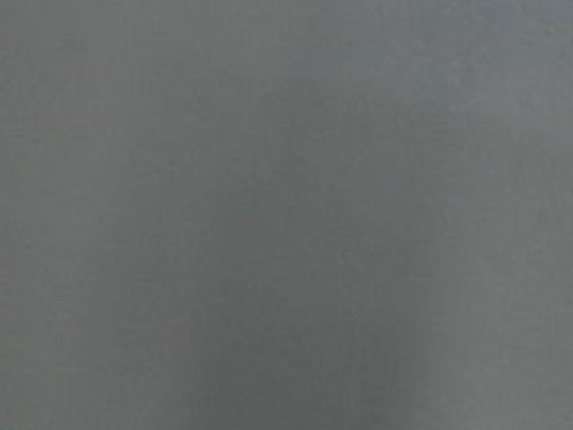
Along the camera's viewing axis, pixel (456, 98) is 33.4 cm out.
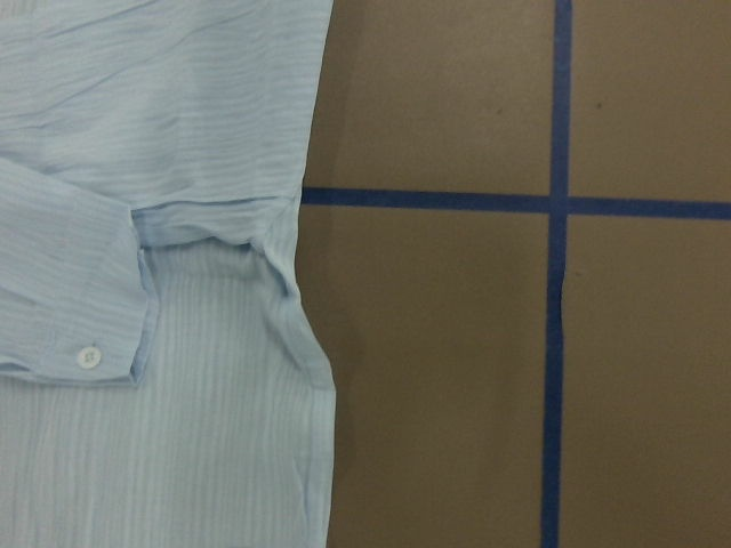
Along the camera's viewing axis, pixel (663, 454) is 27.7 cm out.
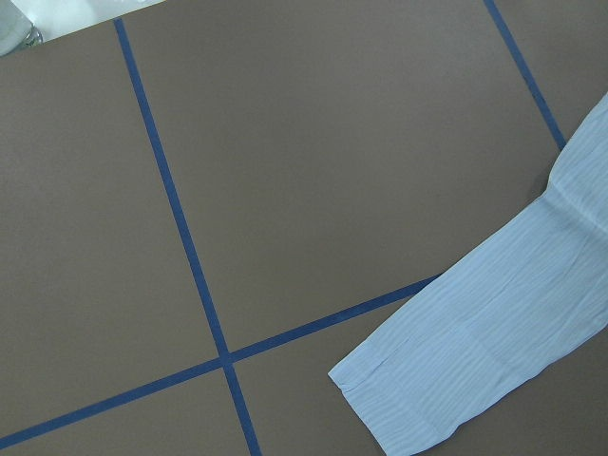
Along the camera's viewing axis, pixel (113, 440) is 41.8 cm out.
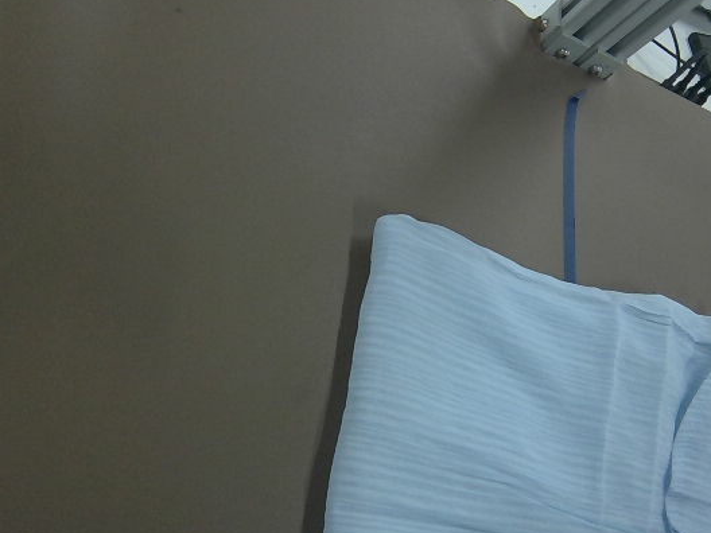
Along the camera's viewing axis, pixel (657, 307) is 43.0 cm out.
